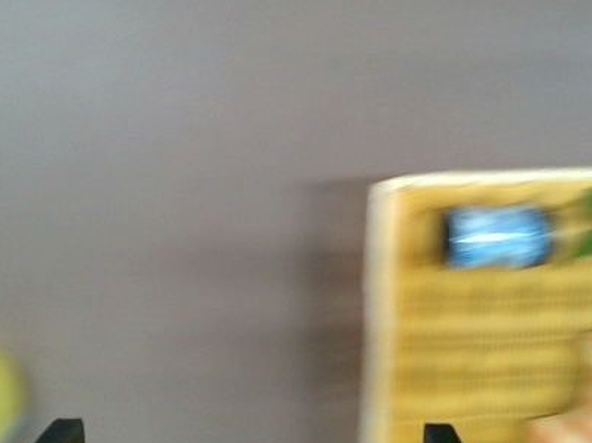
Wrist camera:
The estimated distance from the surface at (232, 295) to the surface at (368, 278) is one hundred nine millimetres.
Judging by eye, the surface at (441, 124) is four hundred fifty-three millimetres from the camera.
In this image, the depth of the surface at (368, 278) is roughly four hundred sixty-two millimetres.
Seen from the camera, the surface at (232, 295) lies at a depth of four hundred fifty-two millimetres.
The direct distance between the surface at (265, 232) and the surface at (441, 124) works out to one hundred sixty-two millimetres.
The 3D distance between the surface at (295, 299) and the surface at (530, 24) comes to two hundred eighty-five millimetres.
